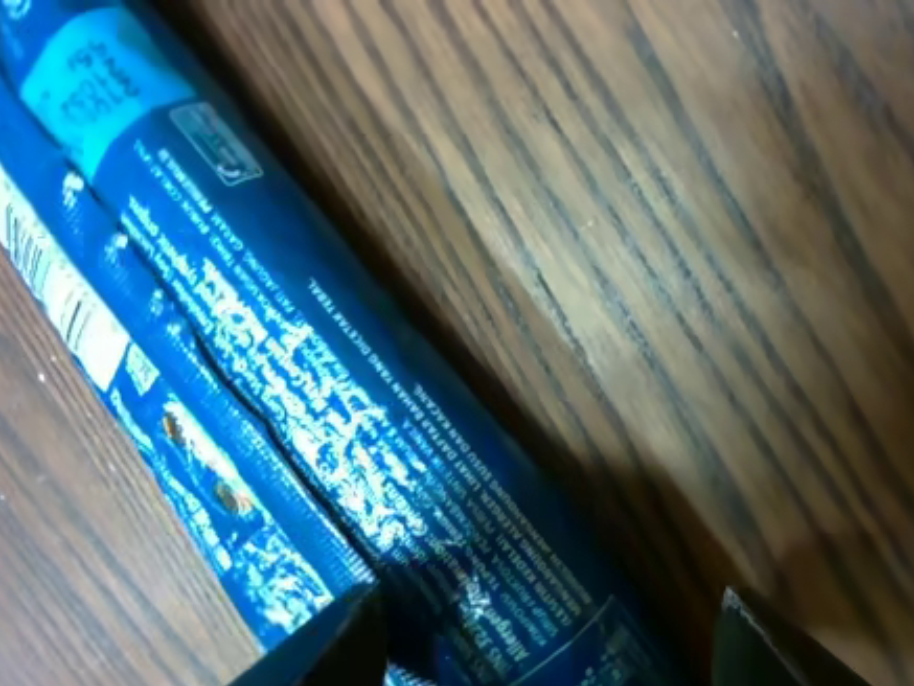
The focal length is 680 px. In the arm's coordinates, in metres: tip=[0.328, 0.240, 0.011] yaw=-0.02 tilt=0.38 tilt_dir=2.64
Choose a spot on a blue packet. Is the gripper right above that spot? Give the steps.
Blue packet: at (346, 477)
Going straight down, the gripper lands at: (544, 622)
Gap right in the image ~ -0.027 m
Gap up in the image ~ 0.019 m
Image right, in the arm's axes = (cos(yaw), sin(yaw)) = (cos(-0.02), sin(-0.02)) = (1.000, -0.020)
Image up, in the arm's axes = (-sin(yaw), cos(yaw)) = (0.020, 1.000)
Move = gap right * image right + gap up * image up = -0.027 * (1.000, -0.020) + 0.019 * (0.020, 1.000) = (-0.027, 0.020) m
Goal = tip + move = (0.328, 0.240) + (-0.027, 0.020) = (0.301, 0.260) m
Distance to move = sqrt((-0.027)**2 + 0.020**2) = 0.034 m
Lined up (within 0.02 m)? 0.034 >= 0.02, so no
